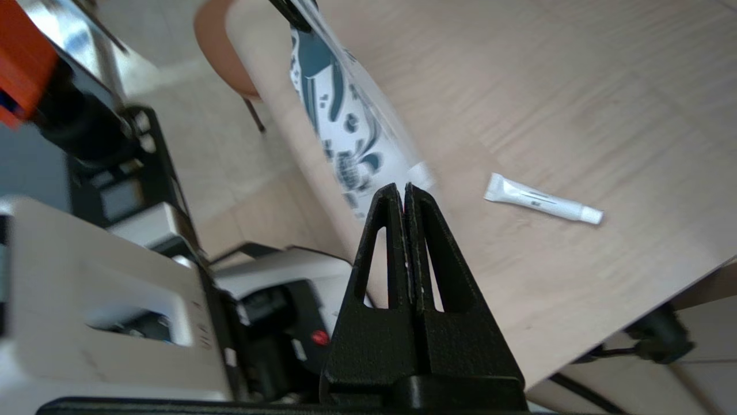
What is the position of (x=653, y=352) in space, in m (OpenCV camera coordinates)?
(0.198, 0.100, 0.254)

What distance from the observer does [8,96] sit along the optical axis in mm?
419

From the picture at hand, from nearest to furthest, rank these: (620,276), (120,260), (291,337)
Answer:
(620,276)
(120,260)
(291,337)

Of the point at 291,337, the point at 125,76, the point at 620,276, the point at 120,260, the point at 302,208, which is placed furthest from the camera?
the point at 125,76

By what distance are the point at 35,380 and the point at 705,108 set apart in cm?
46.4

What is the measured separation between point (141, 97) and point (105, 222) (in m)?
1.54

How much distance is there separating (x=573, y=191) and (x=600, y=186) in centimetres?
1.8

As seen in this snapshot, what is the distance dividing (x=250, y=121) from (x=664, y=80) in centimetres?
145.0

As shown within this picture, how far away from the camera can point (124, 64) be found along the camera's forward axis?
1.92m

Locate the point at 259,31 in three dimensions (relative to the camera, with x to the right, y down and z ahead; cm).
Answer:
(-12.3, -19.7, 40.7)

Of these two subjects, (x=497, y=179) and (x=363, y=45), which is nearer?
(x=497, y=179)

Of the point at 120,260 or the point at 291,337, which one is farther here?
the point at 291,337

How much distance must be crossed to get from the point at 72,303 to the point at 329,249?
3.000 ft

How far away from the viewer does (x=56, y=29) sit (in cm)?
167.0

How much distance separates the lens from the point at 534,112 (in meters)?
0.28

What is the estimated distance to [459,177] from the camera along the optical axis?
27.1 centimetres

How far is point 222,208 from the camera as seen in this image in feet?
4.43

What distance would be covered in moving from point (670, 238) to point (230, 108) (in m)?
1.62

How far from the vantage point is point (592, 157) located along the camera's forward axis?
0.25 meters

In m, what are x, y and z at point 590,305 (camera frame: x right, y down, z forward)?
(0.135, 0.060, 0.225)

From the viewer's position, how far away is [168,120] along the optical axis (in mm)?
1650

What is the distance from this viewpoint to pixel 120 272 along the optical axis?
341mm

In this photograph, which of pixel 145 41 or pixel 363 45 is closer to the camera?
pixel 363 45
